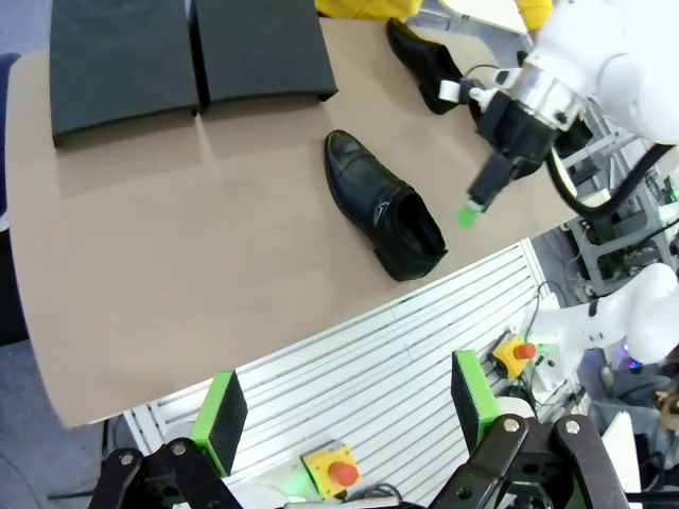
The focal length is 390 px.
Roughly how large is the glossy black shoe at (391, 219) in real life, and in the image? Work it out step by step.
Real size ~ 27.1 cm
Endpoints: (328, 135), (430, 270)
Size in the image = sqrt((430 - 328)**2 + (270 - 135)**2) = 169 px
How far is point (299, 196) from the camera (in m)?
0.584
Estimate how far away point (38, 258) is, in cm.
39.3
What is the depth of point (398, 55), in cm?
77.8
